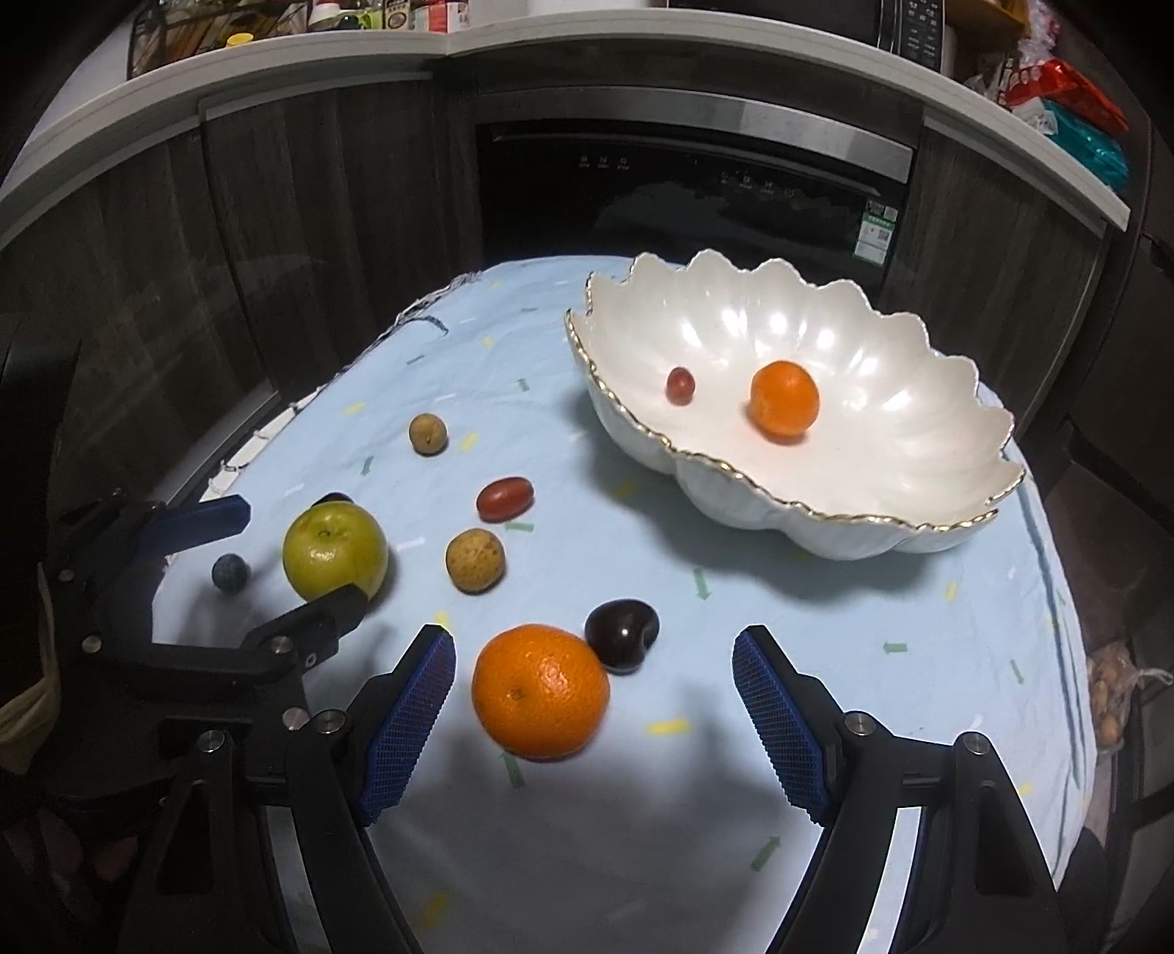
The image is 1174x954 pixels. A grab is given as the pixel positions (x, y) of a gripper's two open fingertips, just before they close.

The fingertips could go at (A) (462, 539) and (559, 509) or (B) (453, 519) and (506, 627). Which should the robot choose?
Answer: B

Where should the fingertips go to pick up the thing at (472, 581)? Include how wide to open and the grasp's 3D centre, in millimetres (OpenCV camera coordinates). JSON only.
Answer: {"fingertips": [[426, 583], [529, 551]], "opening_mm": 48, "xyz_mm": [-50, 26, 193]}

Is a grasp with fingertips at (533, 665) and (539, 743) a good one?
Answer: No

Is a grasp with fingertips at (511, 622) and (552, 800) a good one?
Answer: Yes

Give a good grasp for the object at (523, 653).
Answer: [[530, 608], [544, 812]]

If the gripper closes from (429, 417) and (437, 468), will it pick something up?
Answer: Yes

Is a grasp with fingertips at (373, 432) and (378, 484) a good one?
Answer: No

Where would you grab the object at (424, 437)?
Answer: [[376, 445], [486, 437]]

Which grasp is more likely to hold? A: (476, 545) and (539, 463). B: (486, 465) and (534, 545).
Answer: B

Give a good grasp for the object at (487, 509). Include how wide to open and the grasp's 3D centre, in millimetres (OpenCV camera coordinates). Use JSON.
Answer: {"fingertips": [[492, 478], [520, 530]], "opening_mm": 38, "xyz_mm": [-43, -2, 220]}

